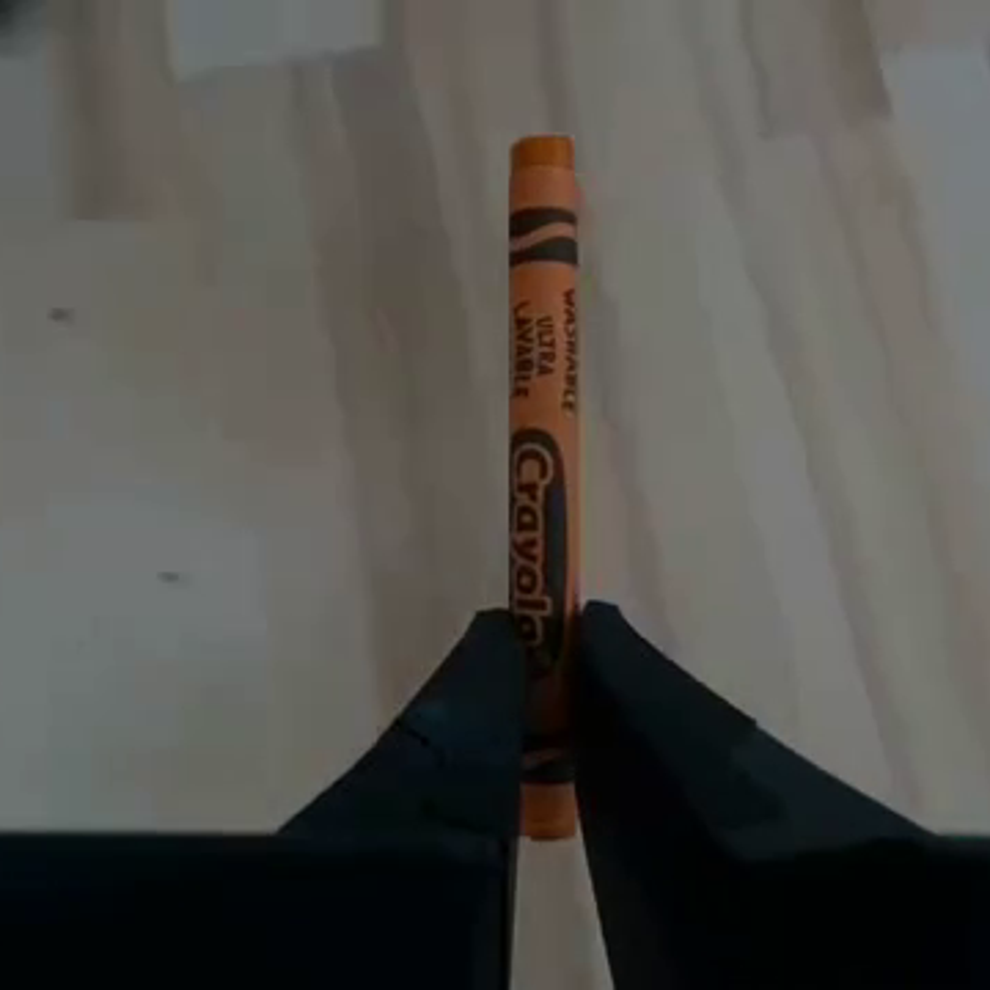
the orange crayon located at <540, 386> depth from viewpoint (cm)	10.3
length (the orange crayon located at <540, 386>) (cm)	8.0
